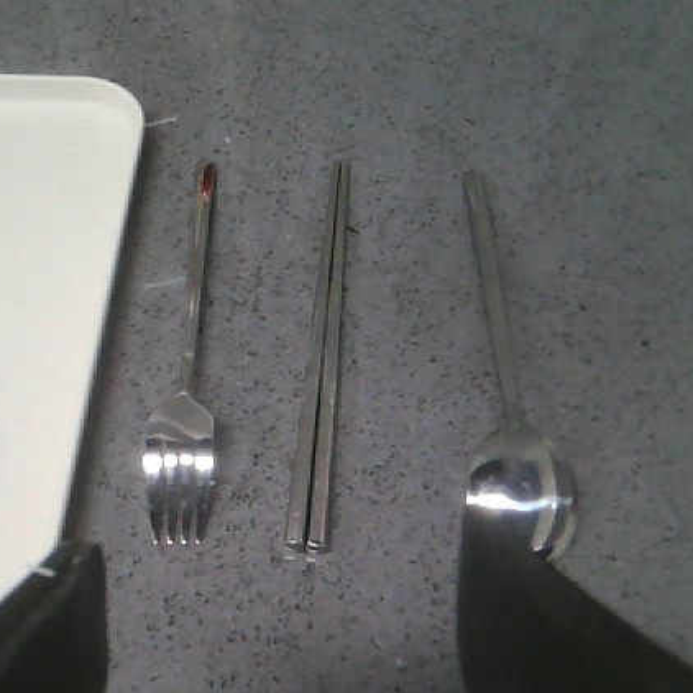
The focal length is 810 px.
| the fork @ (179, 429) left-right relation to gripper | left |
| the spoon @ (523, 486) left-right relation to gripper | right |
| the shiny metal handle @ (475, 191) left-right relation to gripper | right |
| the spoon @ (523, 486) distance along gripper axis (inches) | 6 |
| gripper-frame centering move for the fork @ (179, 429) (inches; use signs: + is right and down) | [-1, 2] |
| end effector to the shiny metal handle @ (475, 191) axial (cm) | 27 |
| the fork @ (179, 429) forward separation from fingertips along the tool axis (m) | 0.17 |
